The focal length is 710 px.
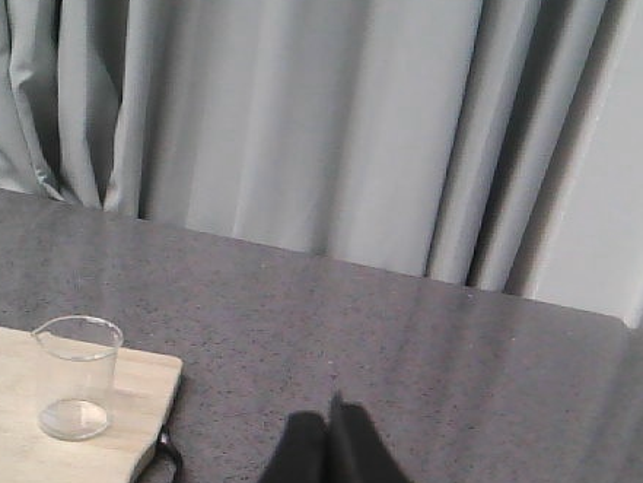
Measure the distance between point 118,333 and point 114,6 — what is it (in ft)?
1.486

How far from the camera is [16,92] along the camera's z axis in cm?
76.8

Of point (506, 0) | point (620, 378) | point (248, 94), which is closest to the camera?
point (620, 378)

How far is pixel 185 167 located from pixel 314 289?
8.87 inches

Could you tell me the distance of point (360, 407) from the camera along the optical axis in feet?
1.816

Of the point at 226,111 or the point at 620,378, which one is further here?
the point at 226,111

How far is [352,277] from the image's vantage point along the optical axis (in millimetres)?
796

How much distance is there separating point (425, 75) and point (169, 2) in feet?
0.916

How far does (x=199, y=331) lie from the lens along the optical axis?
2.028 feet

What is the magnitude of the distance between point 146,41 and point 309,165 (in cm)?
21.5

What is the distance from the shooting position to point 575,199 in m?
0.800

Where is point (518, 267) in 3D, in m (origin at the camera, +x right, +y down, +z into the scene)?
(0.237, 0.032, 0.857)

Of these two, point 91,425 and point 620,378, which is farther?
point 620,378

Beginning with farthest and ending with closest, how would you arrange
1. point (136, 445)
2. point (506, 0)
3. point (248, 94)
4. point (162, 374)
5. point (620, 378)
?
point (248, 94) > point (506, 0) > point (620, 378) > point (162, 374) > point (136, 445)

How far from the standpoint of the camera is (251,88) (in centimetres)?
79.2

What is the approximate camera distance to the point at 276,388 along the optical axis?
0.558m

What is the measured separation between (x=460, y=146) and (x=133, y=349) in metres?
0.425

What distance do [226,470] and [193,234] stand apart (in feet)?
1.343

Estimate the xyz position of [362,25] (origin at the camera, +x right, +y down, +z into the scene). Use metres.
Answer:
(0.044, -0.230, 0.771)

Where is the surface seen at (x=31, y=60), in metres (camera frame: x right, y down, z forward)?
(-0.301, -0.187, 0.758)

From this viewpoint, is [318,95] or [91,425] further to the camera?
[318,95]

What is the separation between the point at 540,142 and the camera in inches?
31.14

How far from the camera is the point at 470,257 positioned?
33.25 inches
